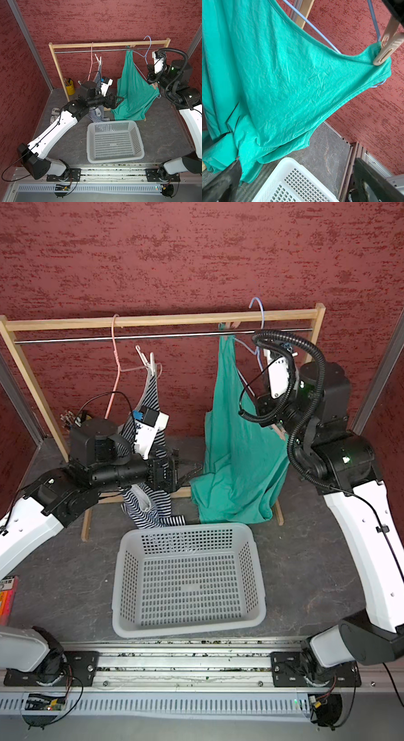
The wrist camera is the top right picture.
Prompt: Sideways move to line up with the pale pink clothespin at <389, 47>, please. No need to be exact.
Response: right by 13 cm

Prompt: How far does the hand need to go straight ahead to be even with the pale pink clothespin at <389, 47>? No need to be exact.
Response: 12 cm

